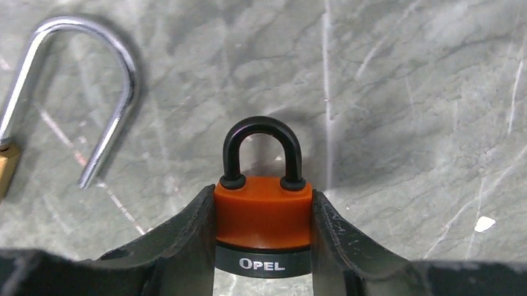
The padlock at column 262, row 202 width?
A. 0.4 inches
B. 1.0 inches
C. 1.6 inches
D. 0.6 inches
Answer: C.
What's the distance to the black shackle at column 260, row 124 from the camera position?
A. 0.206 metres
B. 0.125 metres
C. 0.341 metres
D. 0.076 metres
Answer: B.
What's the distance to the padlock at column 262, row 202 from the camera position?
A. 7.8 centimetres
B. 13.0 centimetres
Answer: B.
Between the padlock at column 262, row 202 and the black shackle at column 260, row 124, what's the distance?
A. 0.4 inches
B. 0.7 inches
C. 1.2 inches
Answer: C.
